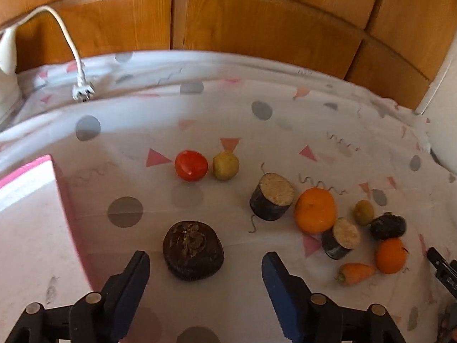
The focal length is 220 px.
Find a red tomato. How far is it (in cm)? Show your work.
Position in the image: (192, 166)
Endpoints: (175, 165), (208, 165)
Size in pixels = 208 − 175 = 33 px
Real size ≈ 2.9 cm
Distance from the camera = focal length × real size ÷ size in pixels = 220 × 2.9 ÷ 33 = 19.3 cm
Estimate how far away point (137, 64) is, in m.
0.295
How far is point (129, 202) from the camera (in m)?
0.176
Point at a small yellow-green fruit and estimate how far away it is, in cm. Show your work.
Position in the image: (225, 163)
Endpoints: (225, 150), (225, 180)
Size in pixels = 180 − 150 = 30 px
Real size ≈ 2.7 cm
Distance from the camera = focal length × real size ÷ size in pixels = 220 × 2.7 ÷ 30 = 19.8 cm
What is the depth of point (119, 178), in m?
0.188
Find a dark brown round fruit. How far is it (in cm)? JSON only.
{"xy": [193, 254], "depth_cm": 14.0}
